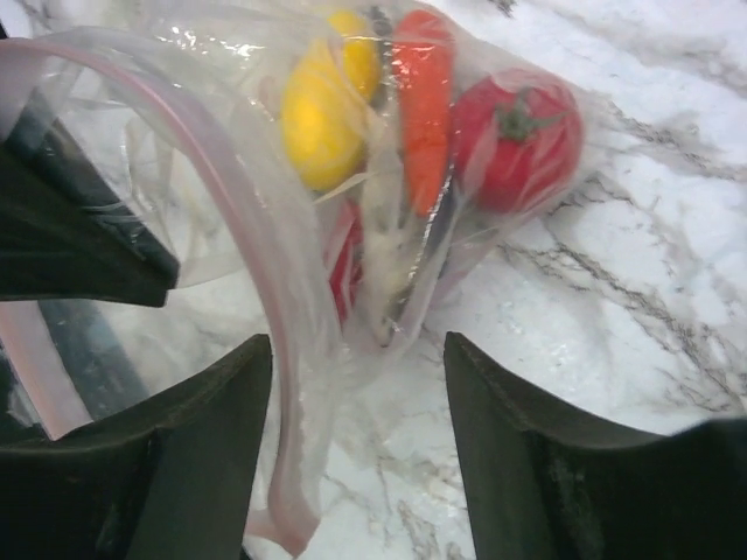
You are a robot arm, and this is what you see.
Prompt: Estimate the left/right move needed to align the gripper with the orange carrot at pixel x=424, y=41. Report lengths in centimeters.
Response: right 3.4 centimeters

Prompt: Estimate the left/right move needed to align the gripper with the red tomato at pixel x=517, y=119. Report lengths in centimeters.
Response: right 8.0 centimeters

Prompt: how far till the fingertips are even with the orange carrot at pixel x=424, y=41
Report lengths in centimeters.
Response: 18.3 centimeters

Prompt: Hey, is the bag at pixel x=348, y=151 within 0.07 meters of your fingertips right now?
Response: no

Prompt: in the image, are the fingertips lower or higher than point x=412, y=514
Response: higher

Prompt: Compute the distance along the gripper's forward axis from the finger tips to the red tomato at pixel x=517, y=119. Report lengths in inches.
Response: 5.4 inches

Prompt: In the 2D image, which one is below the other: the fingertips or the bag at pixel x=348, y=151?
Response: the fingertips

